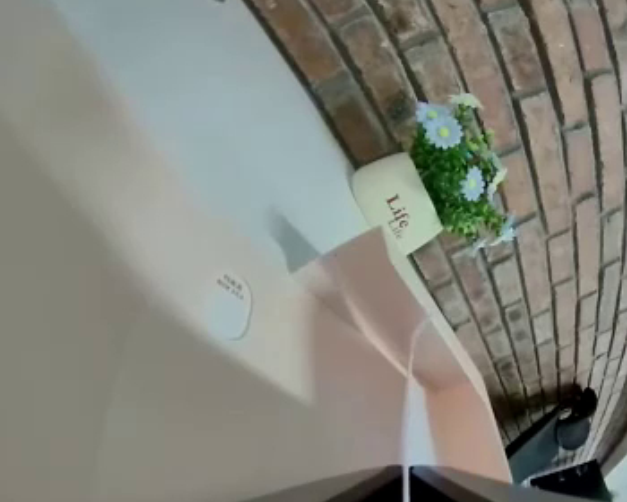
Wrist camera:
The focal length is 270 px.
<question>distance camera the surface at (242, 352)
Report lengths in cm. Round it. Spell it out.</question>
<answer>Nine centimetres.</answer>
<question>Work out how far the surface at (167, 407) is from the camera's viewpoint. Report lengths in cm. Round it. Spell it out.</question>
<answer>Six centimetres.</answer>
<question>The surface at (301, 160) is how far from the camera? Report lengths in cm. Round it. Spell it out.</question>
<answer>Twenty-three centimetres.</answer>
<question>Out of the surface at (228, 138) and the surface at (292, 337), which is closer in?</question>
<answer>The surface at (292, 337).</answer>
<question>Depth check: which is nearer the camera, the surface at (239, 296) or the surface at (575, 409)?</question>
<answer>The surface at (239, 296).</answer>
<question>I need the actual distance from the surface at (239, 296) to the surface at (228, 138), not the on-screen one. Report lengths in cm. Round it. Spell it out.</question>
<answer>Nine centimetres.</answer>
